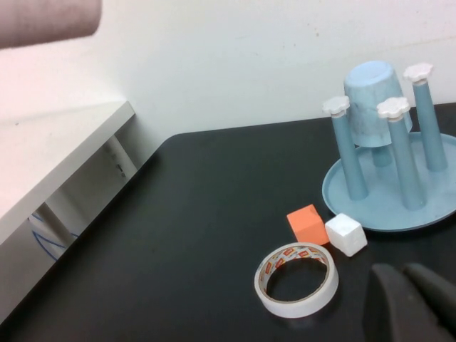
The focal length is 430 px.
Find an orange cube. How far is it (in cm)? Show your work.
Pixel: (309, 222)
Opposite edges: (300, 209), (315, 243)
Size in pixels = √((315 - 300)² + (243 - 209)²) = 37 px
Physical size ≈ 4.2 cm
Depth = focal length × physical size / size in pixels = 430 × 4.2 / 37 = 48.8 cm
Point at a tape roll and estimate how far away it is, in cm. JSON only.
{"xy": [297, 278], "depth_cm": 46.2}
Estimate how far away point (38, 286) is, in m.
0.672
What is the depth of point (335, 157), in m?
0.613
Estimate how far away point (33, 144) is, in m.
1.017
